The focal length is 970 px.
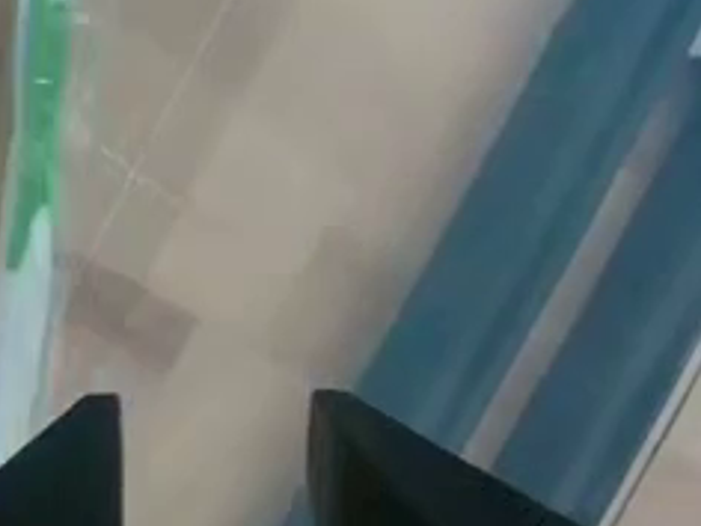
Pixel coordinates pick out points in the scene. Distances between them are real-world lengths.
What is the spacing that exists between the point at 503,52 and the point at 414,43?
0.086ft

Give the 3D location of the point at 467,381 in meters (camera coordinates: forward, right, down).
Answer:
(0.254, 0.028, 0.030)

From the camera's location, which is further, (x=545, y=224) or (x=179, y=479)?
(x=545, y=224)

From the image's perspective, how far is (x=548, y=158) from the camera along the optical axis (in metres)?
0.255

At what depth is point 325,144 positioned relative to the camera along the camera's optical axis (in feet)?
0.712

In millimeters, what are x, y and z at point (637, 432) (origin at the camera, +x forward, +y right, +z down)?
(272, 72, 44)

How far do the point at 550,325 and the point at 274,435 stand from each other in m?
0.083

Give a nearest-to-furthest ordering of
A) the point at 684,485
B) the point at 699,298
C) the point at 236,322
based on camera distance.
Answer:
the point at 236,322, the point at 699,298, the point at 684,485

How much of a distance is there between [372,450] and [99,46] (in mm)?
119

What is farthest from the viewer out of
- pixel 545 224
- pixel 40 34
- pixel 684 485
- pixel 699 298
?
pixel 684 485

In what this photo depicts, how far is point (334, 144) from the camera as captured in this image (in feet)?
0.717

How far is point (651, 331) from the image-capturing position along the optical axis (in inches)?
11.03

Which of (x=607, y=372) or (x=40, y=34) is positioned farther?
(x=607, y=372)

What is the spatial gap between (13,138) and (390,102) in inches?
3.46

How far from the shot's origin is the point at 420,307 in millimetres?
243

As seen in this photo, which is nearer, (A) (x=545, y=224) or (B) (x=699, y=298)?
(A) (x=545, y=224)

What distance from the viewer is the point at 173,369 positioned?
0.207m

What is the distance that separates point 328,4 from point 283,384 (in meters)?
0.085

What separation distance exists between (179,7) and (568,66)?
0.105 m

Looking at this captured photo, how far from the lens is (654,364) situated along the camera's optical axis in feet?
0.914

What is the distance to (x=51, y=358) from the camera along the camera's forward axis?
18.9 centimetres

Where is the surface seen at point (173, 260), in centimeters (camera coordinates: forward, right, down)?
(20.1, -3.7, -0.1)

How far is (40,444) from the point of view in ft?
0.278
